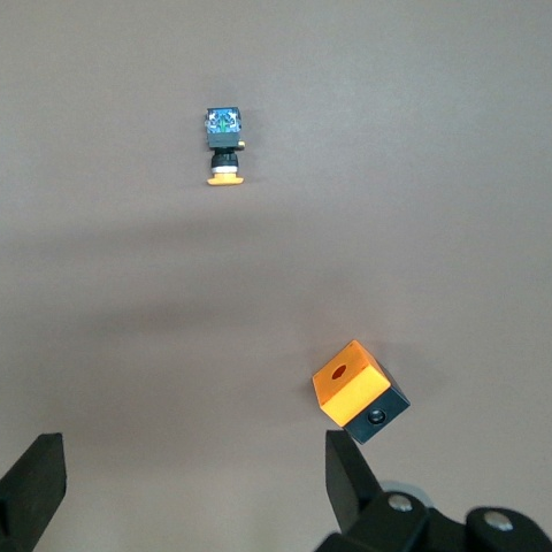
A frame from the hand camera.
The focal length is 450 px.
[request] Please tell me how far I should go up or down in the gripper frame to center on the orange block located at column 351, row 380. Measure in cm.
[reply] Down: 8.4 cm
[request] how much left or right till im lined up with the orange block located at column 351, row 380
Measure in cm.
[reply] Right: 14.8 cm
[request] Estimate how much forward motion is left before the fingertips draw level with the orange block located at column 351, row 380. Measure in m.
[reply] About 0.298 m
